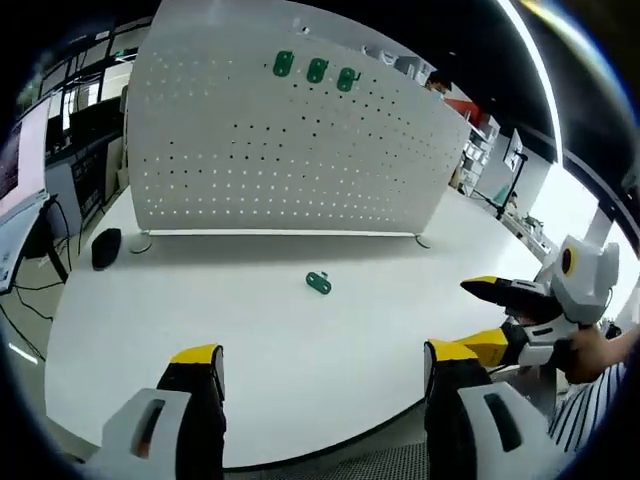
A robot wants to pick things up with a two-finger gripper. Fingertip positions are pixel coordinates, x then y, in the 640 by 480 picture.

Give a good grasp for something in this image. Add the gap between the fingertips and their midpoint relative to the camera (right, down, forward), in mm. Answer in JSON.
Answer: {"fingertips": [[291, 274], [343, 298]], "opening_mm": 90, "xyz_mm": [-7, 62, 331]}

